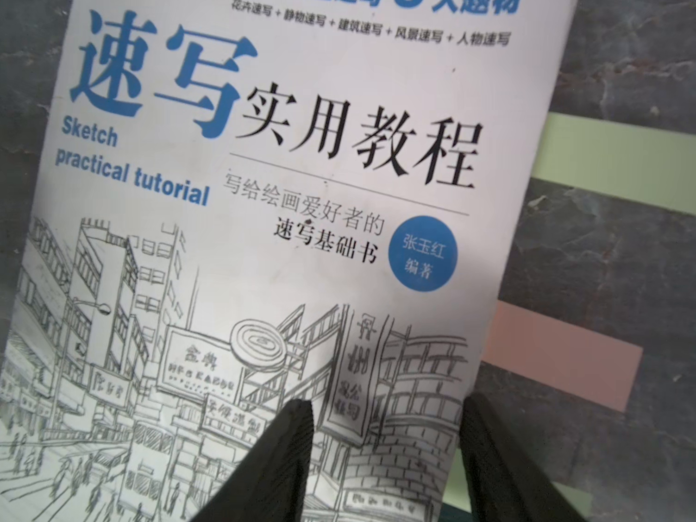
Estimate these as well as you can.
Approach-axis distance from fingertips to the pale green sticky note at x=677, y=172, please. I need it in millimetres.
It's 44 mm.
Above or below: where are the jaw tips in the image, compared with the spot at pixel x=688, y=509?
In the image, the jaw tips are above the spot at pixel x=688, y=509.
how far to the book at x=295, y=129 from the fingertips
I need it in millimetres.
Around 97 mm, I'd say.
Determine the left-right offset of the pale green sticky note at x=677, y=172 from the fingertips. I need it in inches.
My estimate is 3.9 in to the right.
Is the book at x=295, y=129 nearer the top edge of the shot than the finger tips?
Yes.
